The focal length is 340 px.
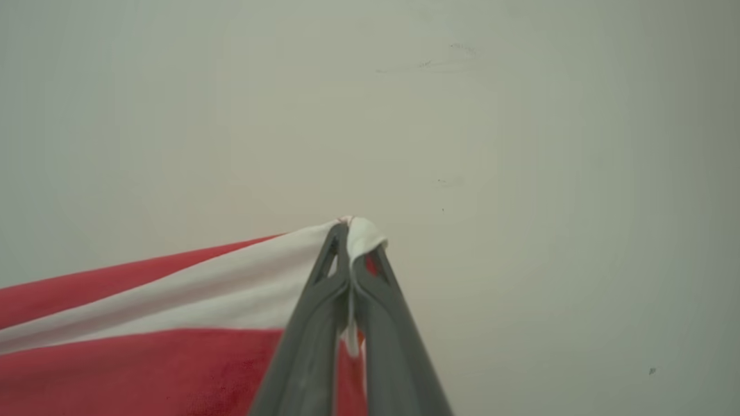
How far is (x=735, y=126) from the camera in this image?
0.293 meters

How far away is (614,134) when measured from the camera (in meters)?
0.297

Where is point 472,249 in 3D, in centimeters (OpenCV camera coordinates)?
(9.1, 3.7, 30.2)

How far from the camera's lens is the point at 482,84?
0.302 meters

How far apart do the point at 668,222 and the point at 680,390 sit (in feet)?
0.508

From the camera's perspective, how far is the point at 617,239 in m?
0.300

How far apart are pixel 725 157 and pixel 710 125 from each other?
33mm

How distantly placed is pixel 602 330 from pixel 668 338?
6.1 cm

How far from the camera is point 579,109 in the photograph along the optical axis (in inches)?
11.75

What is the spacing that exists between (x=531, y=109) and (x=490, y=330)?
198mm

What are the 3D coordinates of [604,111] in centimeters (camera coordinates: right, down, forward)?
(20.4, -8.4, 29.7)

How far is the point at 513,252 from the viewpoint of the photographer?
301 millimetres

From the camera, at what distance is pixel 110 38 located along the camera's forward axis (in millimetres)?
317

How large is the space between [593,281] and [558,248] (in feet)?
0.149

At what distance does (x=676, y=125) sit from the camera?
0.963ft

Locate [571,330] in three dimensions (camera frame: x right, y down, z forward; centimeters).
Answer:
(18.2, 11.1, 30.1)

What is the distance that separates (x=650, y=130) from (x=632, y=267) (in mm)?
121

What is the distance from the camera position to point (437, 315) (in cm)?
30.1
